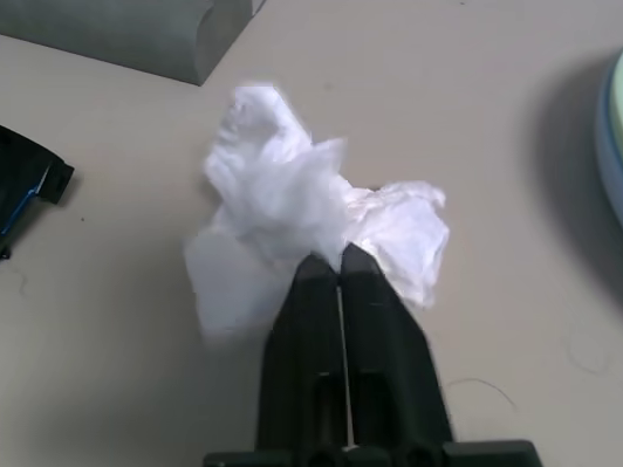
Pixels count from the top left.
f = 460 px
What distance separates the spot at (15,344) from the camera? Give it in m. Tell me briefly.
Somewhere near 0.120 meters.
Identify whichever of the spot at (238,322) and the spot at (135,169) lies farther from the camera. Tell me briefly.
I'd go with the spot at (135,169).
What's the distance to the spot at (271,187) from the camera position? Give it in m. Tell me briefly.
It's 0.123 meters away.
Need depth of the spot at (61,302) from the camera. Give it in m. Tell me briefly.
Close to 0.128 meters.
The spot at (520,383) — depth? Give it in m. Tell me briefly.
About 0.120 meters.
